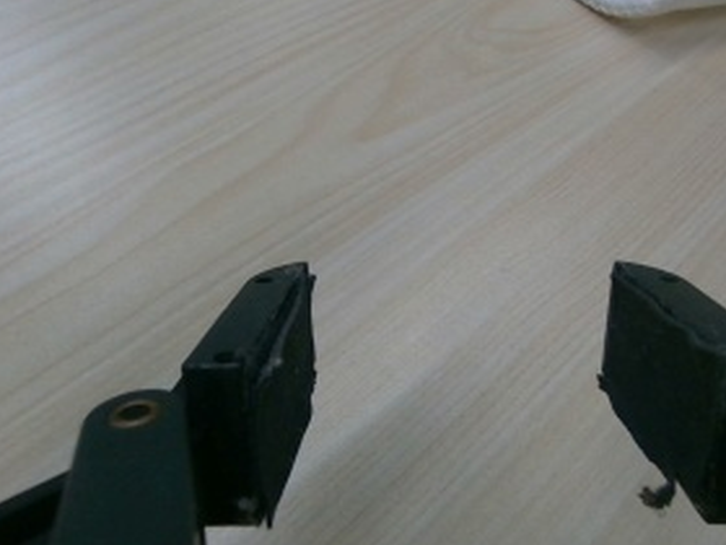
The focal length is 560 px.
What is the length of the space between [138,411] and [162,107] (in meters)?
0.16

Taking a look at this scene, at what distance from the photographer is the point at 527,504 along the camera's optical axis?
13.1cm

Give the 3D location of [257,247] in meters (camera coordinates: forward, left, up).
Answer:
(0.172, 0.031, 0.007)

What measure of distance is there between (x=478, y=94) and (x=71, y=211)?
5.71 inches

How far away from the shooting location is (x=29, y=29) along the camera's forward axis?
22.9cm

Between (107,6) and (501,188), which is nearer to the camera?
(501,188)

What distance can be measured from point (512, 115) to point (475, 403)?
4.47 inches

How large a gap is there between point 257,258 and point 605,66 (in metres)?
0.16

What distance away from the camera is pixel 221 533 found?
128 millimetres

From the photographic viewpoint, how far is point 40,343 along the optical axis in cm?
15.4

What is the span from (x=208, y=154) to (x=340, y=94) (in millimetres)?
54

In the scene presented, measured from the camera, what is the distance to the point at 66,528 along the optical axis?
0.181 feet

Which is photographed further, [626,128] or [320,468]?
[626,128]

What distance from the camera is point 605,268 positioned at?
16.9 cm

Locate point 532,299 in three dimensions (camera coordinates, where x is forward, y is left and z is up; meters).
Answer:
(0.163, -0.050, -0.008)

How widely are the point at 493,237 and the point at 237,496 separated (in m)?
0.12

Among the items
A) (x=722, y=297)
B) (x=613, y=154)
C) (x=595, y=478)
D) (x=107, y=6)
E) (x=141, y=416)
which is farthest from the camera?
(x=107, y=6)

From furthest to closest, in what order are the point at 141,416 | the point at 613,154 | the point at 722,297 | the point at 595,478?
1. the point at 613,154
2. the point at 722,297
3. the point at 595,478
4. the point at 141,416

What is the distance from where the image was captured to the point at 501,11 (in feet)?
0.80

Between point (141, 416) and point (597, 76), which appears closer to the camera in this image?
point (141, 416)

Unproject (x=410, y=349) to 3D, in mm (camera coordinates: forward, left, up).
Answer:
(153, -13, -21)

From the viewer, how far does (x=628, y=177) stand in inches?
7.47

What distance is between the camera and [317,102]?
0.21 m
